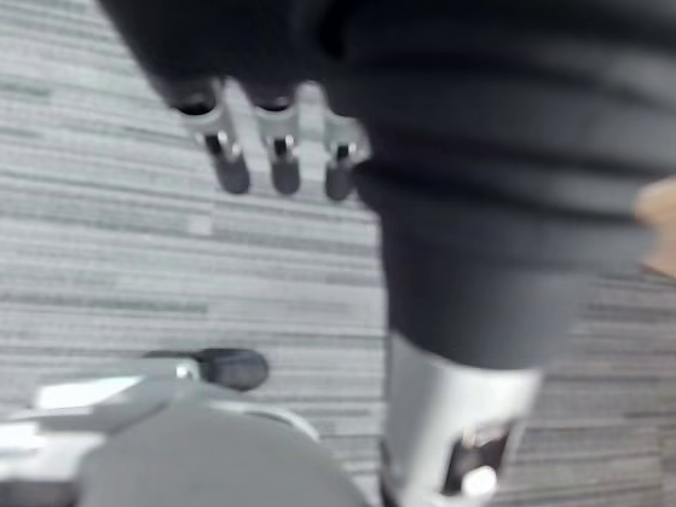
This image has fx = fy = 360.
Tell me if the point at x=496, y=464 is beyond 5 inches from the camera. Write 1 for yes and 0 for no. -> 0
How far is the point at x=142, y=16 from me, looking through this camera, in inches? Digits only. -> 2.7
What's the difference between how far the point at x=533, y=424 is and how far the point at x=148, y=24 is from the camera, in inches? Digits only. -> 23.5
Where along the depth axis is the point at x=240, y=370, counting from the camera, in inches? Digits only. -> 20.8
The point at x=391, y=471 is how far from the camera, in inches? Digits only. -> 3.9
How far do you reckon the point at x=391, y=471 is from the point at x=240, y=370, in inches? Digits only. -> 18.6
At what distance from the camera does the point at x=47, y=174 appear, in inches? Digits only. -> 20.8
